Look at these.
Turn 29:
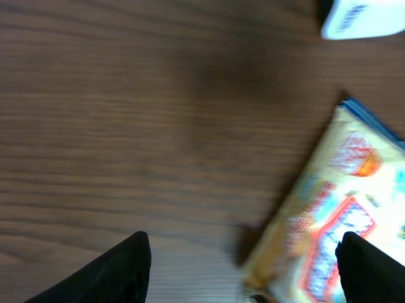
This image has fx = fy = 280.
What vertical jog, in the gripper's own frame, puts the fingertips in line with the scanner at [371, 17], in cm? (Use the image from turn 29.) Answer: 7.4 cm up
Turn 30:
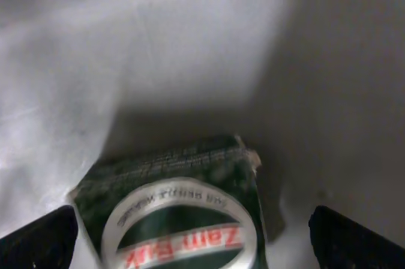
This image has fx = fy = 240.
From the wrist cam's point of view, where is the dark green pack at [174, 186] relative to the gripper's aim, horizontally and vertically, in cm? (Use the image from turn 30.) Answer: 0.5 cm to the left, 2.2 cm up
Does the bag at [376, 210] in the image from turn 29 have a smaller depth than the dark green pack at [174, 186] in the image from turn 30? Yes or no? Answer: No
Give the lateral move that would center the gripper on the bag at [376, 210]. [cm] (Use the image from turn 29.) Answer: 10.6 cm to the right
